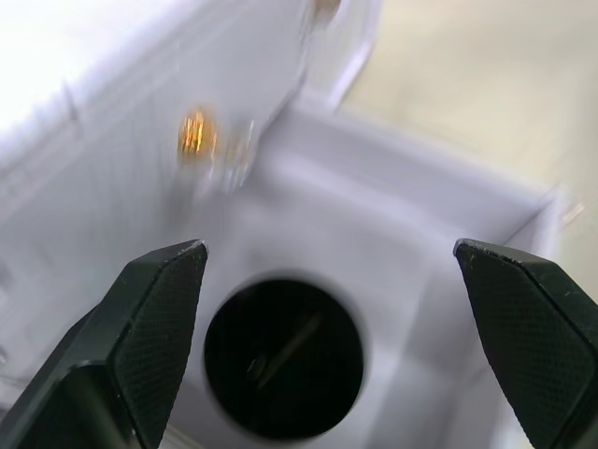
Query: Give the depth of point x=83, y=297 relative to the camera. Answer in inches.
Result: 3.3 in
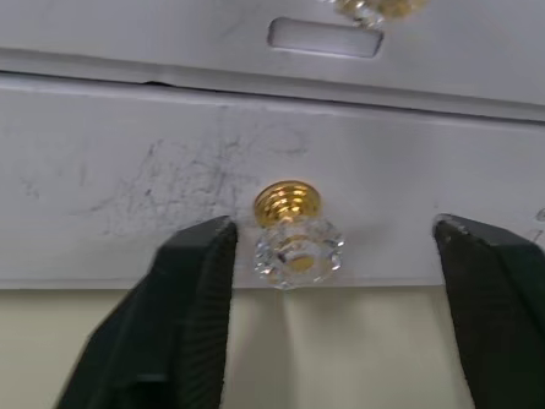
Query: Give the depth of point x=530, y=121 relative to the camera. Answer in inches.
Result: 3.8 in
